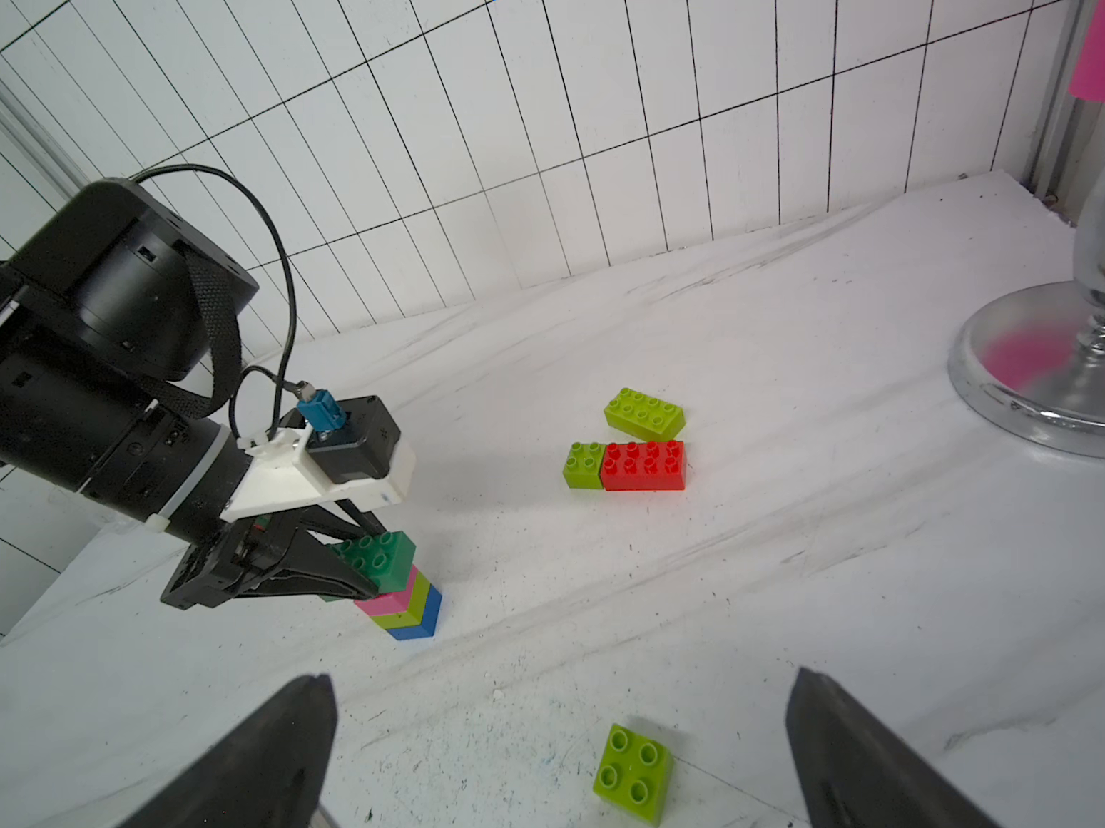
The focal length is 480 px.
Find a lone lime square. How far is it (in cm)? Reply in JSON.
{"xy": [633, 773], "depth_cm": 24.5}
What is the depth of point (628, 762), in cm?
24.8
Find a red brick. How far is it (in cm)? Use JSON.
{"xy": [645, 466], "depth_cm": 37.1}
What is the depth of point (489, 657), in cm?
33.3
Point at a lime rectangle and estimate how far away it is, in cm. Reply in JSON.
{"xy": [645, 411], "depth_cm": 41.5}
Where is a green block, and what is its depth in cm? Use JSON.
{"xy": [411, 608], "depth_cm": 33.9}
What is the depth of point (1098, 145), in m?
0.447
